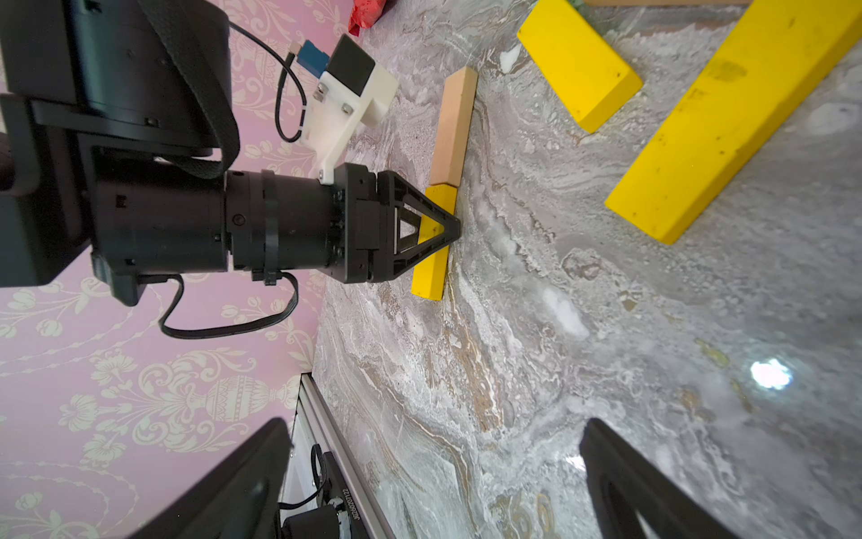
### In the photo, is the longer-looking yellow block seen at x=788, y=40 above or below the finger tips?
In the photo, the longer-looking yellow block seen at x=788, y=40 is above the finger tips.

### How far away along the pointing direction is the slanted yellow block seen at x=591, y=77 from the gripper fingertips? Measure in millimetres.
118 mm along the approach axis.

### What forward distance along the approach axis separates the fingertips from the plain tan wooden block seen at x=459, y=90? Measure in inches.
8.6 in forward.

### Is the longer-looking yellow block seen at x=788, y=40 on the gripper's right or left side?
Right, that's it.

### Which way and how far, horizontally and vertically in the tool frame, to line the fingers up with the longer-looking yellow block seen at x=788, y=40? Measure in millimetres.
Go 117 mm to the right and 105 mm up.

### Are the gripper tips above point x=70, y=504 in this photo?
Yes.

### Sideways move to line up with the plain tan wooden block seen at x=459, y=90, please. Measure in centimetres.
2.1 cm to the right, approximately.

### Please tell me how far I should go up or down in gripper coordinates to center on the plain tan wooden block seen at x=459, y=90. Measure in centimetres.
In the gripper's own frame, the vertical correction needed to align with the plain tan wooden block seen at x=459, y=90 is 9.6 cm up.

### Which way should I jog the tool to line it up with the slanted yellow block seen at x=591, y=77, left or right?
The slanted yellow block seen at x=591, y=77? right.

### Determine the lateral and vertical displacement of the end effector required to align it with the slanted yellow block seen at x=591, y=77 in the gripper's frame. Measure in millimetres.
The in-plane displacement from the gripper axis to the slanted yellow block seen at x=591, y=77 amounts to 81 mm to the right and 99 mm up.

